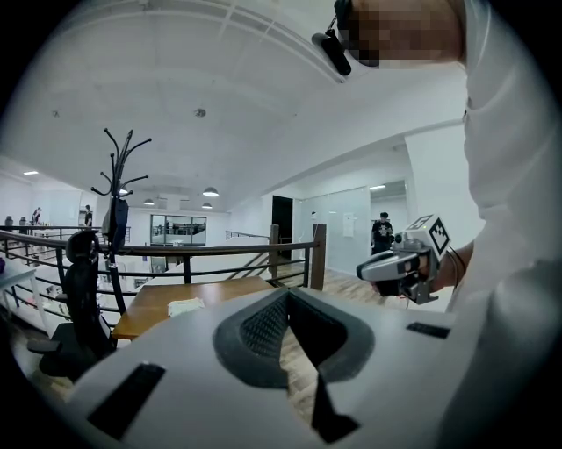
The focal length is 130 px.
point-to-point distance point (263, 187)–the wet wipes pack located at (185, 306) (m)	3.07
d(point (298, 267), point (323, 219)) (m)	1.79
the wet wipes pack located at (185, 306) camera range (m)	0.55
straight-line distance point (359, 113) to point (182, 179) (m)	6.29
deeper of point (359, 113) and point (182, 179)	point (182, 179)
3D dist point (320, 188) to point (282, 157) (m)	2.17
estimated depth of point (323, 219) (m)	4.25
